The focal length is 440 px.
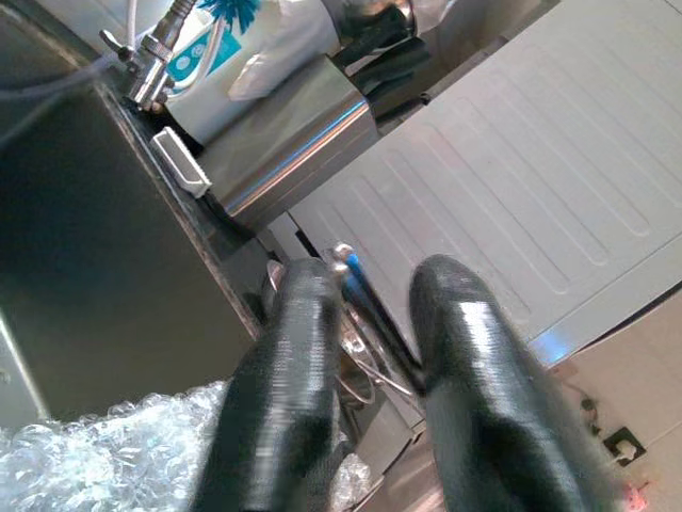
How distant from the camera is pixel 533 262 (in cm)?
73.2

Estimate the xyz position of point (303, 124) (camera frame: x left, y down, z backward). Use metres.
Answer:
(0.048, -0.163, -0.523)

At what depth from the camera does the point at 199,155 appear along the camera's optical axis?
540mm

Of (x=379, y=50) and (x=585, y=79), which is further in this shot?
(x=585, y=79)

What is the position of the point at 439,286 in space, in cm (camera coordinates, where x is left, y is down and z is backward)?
(-1.8, 0.6, -8.1)

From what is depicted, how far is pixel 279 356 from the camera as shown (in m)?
0.065

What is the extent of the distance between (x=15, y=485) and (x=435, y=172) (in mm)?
756

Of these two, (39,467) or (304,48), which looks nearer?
(39,467)

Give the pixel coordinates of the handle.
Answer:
[368,315]

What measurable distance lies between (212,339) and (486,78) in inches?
26.89

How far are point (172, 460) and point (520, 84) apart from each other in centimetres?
82.9

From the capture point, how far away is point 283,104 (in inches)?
20.91

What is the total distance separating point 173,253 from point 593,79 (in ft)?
2.532

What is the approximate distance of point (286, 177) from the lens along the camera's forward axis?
1.765ft

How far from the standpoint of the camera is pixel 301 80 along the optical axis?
1.752 feet

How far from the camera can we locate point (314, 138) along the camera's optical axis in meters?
0.529

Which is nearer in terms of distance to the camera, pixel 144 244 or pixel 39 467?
pixel 39 467

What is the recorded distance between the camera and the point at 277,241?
0.770 metres
